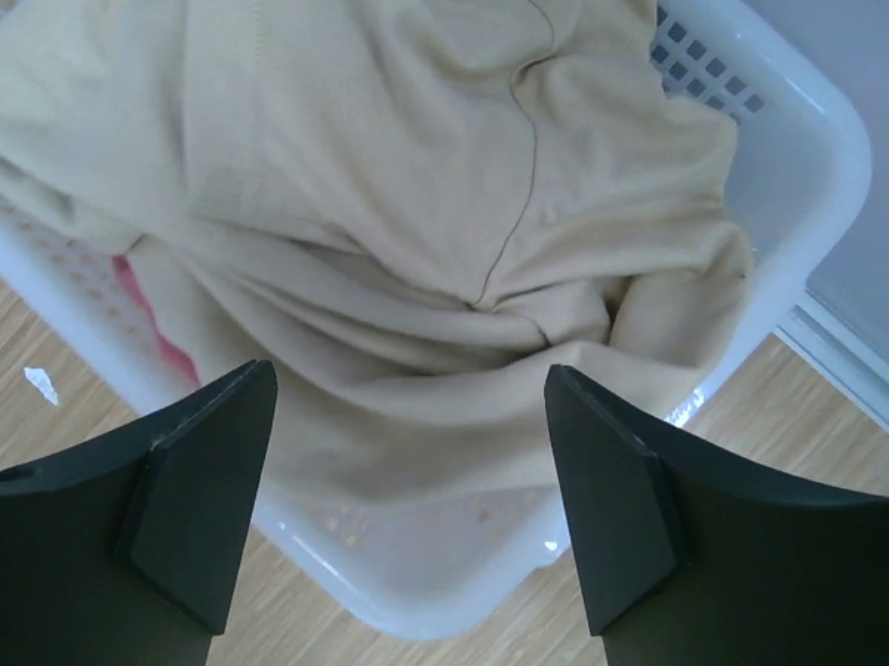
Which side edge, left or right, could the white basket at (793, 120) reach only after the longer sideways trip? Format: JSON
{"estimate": "left"}
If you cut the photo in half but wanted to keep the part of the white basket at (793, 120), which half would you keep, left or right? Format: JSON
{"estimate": "right"}
